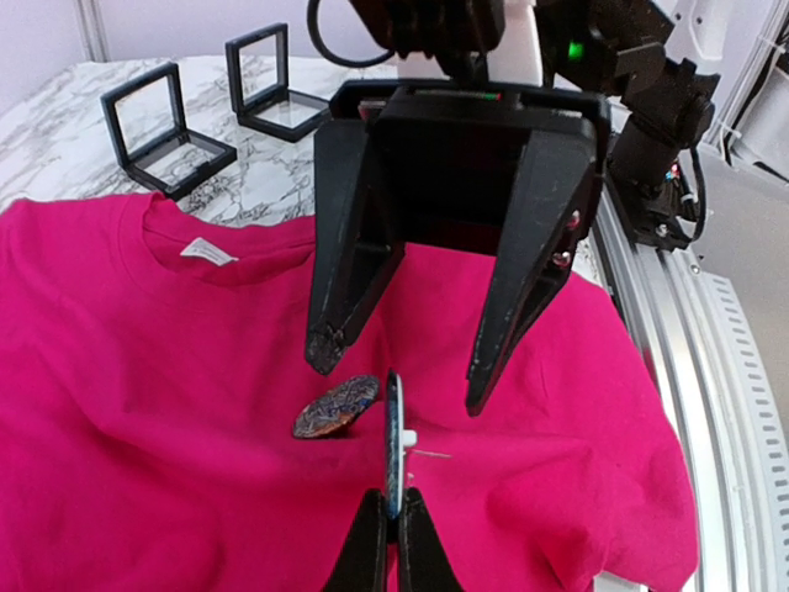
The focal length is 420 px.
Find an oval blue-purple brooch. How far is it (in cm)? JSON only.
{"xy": [327, 416], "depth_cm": 17.2}
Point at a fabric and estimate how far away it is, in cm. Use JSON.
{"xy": [157, 381], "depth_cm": 18.0}
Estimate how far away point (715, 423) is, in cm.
21.6
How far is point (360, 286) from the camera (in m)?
0.15
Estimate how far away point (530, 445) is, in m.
0.15
